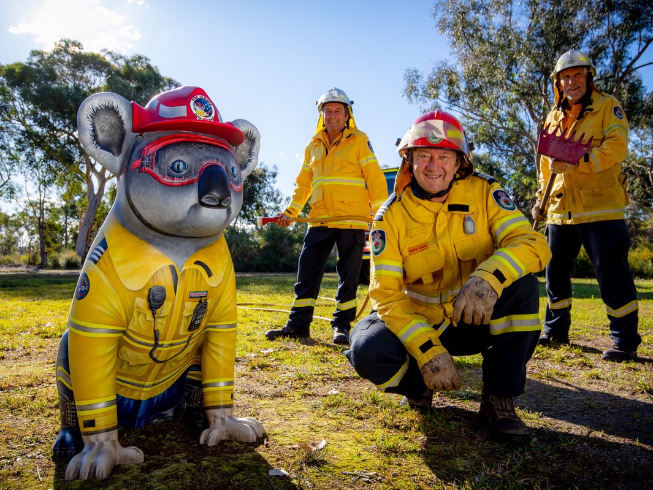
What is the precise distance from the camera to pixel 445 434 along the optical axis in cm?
253

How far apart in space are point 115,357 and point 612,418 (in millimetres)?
2919

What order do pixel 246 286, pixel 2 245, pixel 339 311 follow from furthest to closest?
pixel 2 245
pixel 246 286
pixel 339 311

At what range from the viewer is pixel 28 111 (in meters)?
23.2

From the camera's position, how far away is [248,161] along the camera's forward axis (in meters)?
2.76

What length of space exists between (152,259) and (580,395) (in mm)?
3077

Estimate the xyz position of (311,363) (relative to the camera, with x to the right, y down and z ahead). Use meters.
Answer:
(-0.14, 1.09, 4.12)

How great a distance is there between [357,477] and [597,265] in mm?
3435

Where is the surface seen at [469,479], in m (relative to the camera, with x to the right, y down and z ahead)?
(0.64, 1.05, 2.03)

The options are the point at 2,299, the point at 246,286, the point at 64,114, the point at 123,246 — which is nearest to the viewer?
the point at 123,246

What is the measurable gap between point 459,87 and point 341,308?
1845 cm

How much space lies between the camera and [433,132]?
264 cm

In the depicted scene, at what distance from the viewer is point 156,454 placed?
2.27 m

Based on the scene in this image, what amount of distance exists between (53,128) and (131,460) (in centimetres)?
2544

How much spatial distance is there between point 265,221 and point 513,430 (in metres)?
3.18

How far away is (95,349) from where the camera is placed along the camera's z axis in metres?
2.02

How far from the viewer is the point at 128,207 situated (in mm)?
2181

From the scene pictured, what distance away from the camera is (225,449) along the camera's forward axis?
7.59 ft

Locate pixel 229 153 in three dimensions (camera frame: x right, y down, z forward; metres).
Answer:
(-0.52, -0.49, 2.38)

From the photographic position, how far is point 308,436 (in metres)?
2.52

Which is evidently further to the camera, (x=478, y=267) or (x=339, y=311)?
(x=339, y=311)

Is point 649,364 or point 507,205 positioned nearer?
point 507,205
